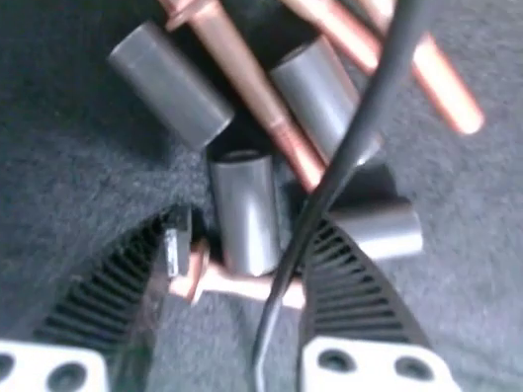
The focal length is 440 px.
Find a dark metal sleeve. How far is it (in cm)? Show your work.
Location: (165, 80)
Edge pixels: (126, 38), (216, 134)
Apparent size = √((216 − 126)² + (134 − 38)²) = 132 px
True size ≈ 3.4 cm
Distance = focal length × true size ÷ apparent size = 440 × 3.4 ÷ 132 = 11.3 cm
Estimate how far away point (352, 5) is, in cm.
12.5
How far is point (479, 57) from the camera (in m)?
0.126
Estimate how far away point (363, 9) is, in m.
0.122
